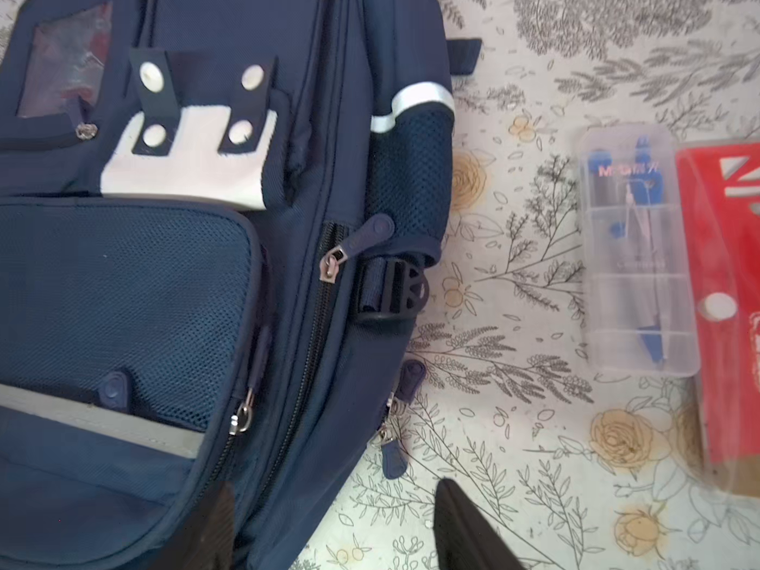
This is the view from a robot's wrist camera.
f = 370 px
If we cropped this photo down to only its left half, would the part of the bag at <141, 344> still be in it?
yes

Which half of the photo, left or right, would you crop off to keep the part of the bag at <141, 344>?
right

